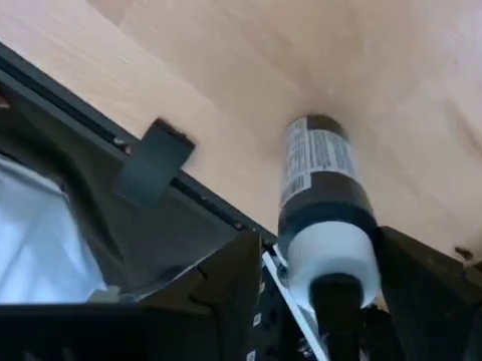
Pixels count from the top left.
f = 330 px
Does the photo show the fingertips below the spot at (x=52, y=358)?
No.
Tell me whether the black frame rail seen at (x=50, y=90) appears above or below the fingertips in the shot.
The black frame rail seen at (x=50, y=90) appears above the fingertips in the shot.
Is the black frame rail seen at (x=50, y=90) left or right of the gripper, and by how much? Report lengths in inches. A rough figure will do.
Left 5 inches.
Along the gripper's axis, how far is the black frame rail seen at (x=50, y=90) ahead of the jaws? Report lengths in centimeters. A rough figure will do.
8 centimeters.
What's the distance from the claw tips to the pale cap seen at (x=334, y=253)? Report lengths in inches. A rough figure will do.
1 inch.
